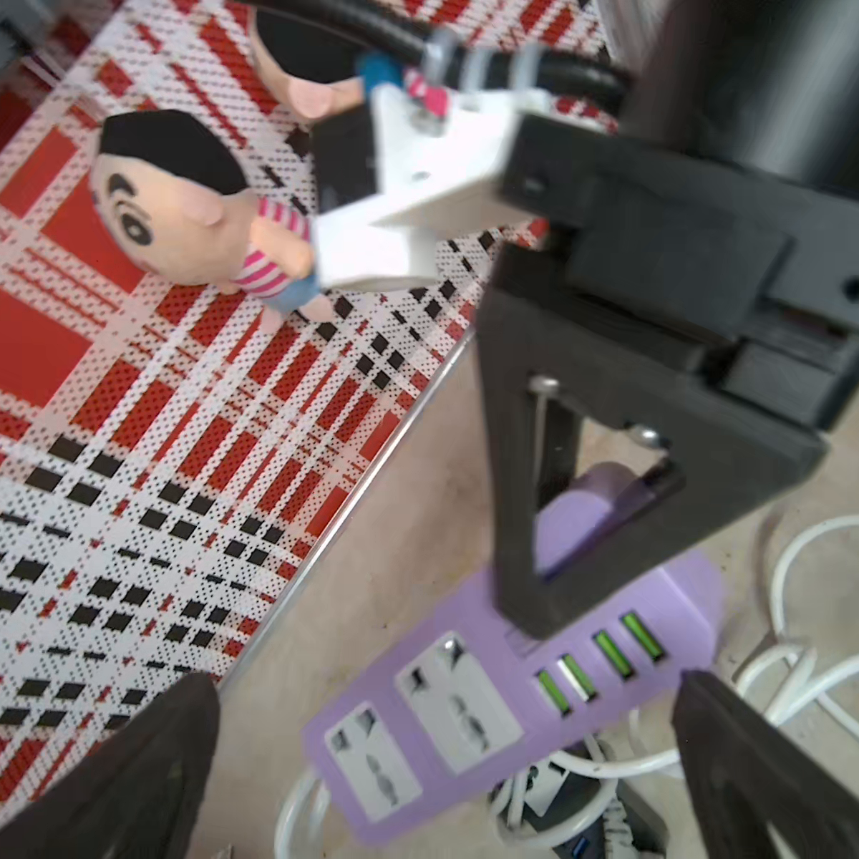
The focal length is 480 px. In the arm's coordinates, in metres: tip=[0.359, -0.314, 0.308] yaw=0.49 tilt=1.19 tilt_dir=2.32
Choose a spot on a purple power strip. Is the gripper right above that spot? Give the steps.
Purple power strip: at (399, 771)
Where the gripper would land: (548, 729)
Gap right in the picture ~ -0.060 m
Gap up in the picture ~ -0.006 m
Picture right, in the arm's axes = (cos(yaw), sin(yaw)) = (cos(0.49), sin(0.49)) = (0.882, 0.471)
Picture up, in the arm's axes = (-sin(yaw), cos(yaw)) = (-0.471, 0.882)
Move = gap right * picture right + gap up * picture up = -0.060 * (0.882, 0.471) + (-0.006) * (-0.471, 0.882) = (-0.050, -0.034) m
New position = tip + move = (0.359, -0.314) + (-0.050, -0.034) = (0.309, -0.348) m
Length of the move = sqrt((-0.050)**2 + (-0.034)**2) = 0.060 m
Lined up (within 0.02 m)? 0.060 >= 0.02, so no
